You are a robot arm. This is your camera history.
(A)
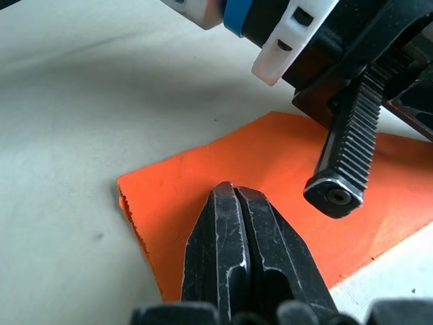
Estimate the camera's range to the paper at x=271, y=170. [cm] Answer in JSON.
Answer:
{"value_cm": 11.0}
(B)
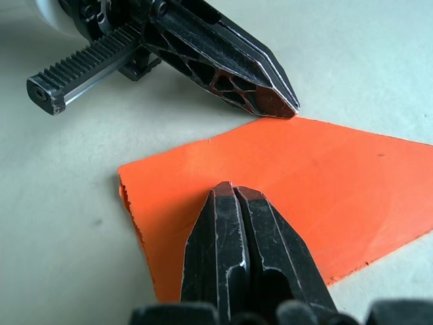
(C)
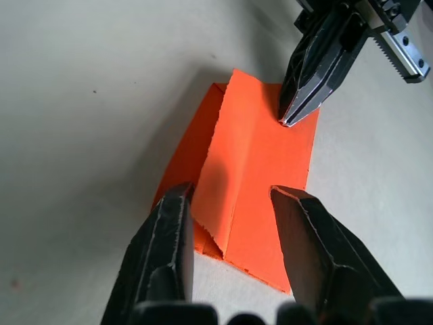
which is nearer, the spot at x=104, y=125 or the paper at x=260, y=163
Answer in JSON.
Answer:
{"value": "spot at x=104, y=125"}
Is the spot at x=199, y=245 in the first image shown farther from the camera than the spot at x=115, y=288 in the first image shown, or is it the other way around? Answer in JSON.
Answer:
{"value": "spot at x=115, y=288 in the first image shown"}
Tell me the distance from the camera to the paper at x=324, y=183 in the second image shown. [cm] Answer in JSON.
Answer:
{"value_cm": 10.6}
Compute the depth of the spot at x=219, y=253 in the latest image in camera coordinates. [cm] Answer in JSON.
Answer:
{"value_cm": 11.1}
